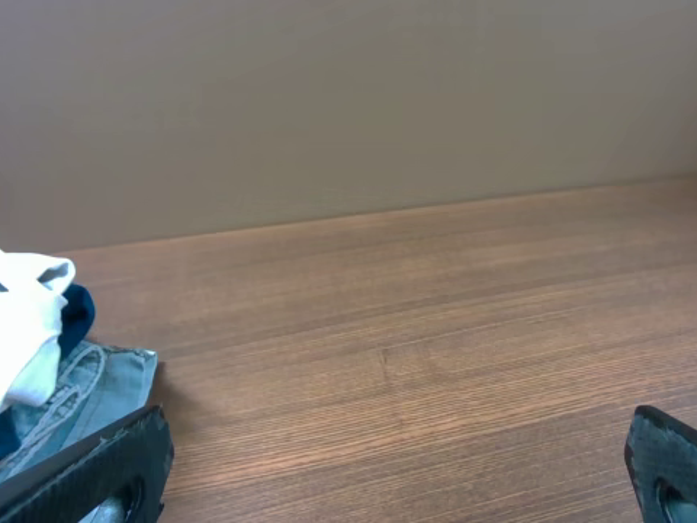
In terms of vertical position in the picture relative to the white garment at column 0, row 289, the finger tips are further down.
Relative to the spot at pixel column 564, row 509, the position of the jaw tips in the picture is higher.
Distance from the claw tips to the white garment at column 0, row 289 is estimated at 261 mm.
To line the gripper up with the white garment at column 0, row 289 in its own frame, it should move 212 mm to the left and 49 mm down.
